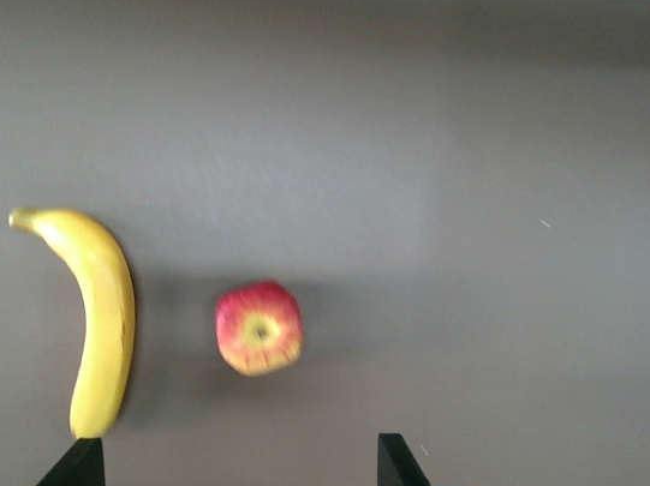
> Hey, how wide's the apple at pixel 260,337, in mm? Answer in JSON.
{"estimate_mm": 63}
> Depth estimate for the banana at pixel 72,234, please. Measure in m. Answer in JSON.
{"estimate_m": 0.354}
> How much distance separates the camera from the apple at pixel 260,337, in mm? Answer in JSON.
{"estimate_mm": 337}
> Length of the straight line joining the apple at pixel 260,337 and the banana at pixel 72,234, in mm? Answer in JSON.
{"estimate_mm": 163}
